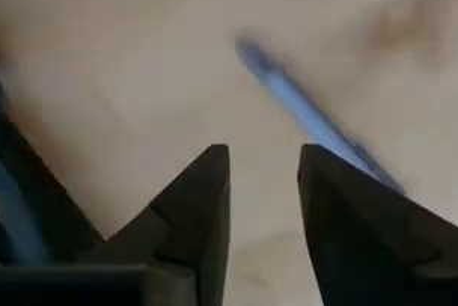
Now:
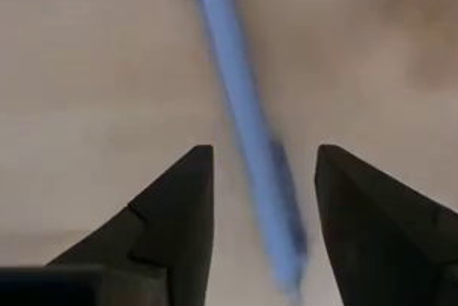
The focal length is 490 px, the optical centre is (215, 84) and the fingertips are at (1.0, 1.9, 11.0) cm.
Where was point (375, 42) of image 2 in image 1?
[386, 63]
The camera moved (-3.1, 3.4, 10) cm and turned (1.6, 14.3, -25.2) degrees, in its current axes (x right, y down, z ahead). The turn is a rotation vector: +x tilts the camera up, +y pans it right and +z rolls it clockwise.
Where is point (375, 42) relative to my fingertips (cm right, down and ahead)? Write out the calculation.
Match in image 1: (386, 63)
Lens distortion: small
Without the rotation = (386, 63) rotated by (-1.6, -14.3, 25.2) degrees = (251, 122)
Shift in x = 251 - 375 = -124 px
Pixels from centre = 251 - 215 = 36 px
Depth = (focal length * move right - pixels from centre * move ahead) / shift = (490 * (-3.1) - 36 * 10) / (-124) = (-1519 - 360) / (-124) = -1879 / (-124) = 15.2 cm
Right of the camera = (x - centre x) * depth / focal length = (375 - 215) * 15.2 / 490 = 5.0 cm
Down from the camera = (y - centre y) * depth / focal length = (42 - 84) * 15.2 / 490 = -1.3 cm
From the fingertips = (right, down, depth) - fingertips = (5.0, -1.3, 15.2) - (1.0, 1.9, 11.0) = (4.0, -3.2, 4.2) cm
Is that point where the fingertips would close? no
